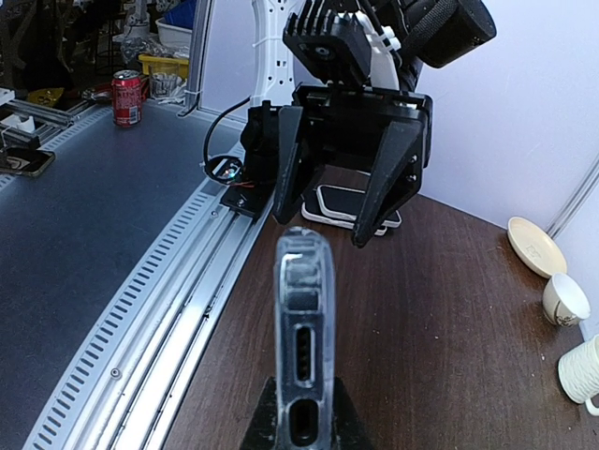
Point (476, 55) has a depth from the camera of 51.5cm.
In camera coordinates, point (226, 37) has a depth of 60.6cm.
As far as I can tell, point (78, 38) is 234.4cm from the camera.
As far as I can tell, point (423, 156) is 19.7cm from the camera.
From point (265, 212) to point (93, 320) it is 30.5cm.
Point (265, 212) lies at roughly 50.7cm from the camera.
